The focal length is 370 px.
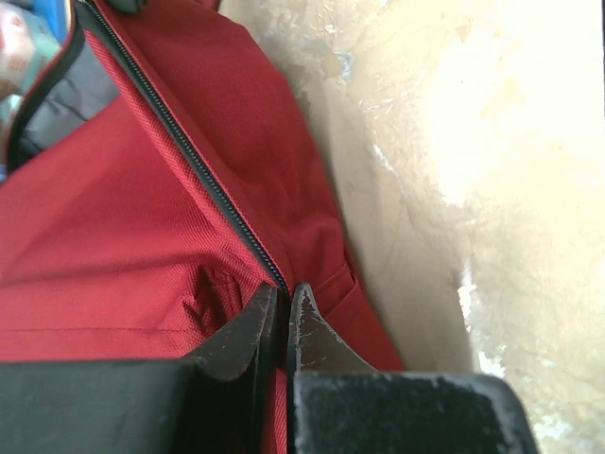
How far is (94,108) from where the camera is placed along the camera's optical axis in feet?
1.027

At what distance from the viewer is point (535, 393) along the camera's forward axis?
0.204 m

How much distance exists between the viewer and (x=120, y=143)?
0.793ft

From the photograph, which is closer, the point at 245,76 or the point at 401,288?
the point at 245,76

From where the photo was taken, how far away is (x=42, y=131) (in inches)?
12.86

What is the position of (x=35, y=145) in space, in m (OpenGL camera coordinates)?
(-0.247, 0.077, -0.329)

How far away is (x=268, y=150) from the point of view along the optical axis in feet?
0.635

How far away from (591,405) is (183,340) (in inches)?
8.28

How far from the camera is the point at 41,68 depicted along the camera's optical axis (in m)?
0.451

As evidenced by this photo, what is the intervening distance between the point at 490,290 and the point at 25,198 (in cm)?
32.6

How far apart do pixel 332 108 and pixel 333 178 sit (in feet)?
0.162

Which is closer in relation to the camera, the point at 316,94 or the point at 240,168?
the point at 240,168

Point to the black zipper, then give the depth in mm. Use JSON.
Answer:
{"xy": [189, 151], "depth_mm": 142}

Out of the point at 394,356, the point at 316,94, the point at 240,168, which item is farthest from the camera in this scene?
the point at 316,94

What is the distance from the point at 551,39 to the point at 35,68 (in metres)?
0.537

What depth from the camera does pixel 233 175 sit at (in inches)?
6.63

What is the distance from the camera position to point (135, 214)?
0.689 feet

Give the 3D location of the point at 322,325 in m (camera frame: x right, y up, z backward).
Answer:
(0.004, -0.026, -0.098)
